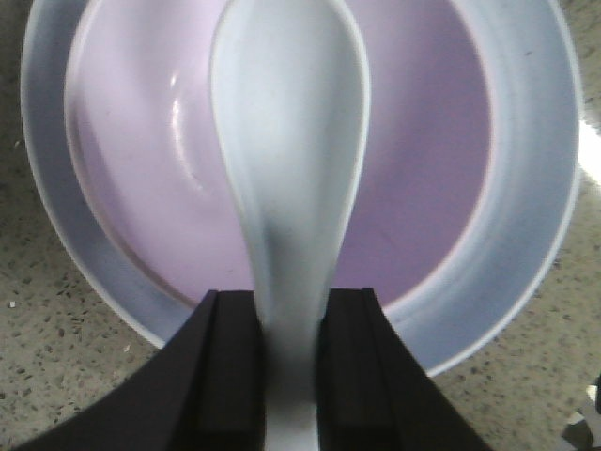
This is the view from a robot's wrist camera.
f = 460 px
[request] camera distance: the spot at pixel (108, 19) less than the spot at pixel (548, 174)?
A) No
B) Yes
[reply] B) Yes
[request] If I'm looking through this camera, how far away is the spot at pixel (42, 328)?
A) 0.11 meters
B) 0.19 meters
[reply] B) 0.19 meters
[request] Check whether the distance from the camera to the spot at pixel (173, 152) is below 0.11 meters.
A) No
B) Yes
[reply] A) No
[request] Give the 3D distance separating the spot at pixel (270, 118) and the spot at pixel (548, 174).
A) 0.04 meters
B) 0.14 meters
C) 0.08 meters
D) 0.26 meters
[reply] B) 0.14 meters
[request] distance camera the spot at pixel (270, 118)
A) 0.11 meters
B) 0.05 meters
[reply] A) 0.11 meters
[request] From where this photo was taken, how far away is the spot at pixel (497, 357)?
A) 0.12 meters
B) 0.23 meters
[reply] B) 0.23 meters
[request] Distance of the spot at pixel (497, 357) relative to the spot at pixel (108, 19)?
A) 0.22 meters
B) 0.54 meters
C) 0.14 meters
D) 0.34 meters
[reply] A) 0.22 meters
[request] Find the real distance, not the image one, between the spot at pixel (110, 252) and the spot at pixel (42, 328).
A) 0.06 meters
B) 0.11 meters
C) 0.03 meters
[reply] A) 0.06 meters
